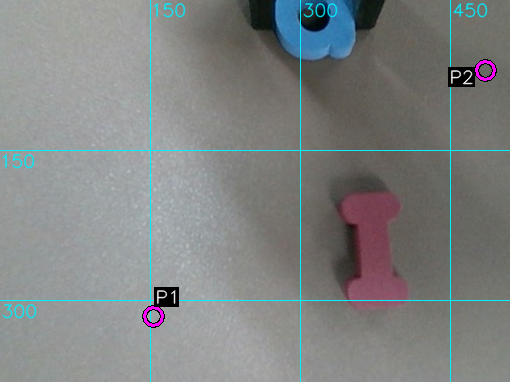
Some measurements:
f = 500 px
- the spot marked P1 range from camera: 14.7 cm
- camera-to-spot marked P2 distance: 14.9 cm
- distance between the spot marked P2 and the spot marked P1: 12.4 cm
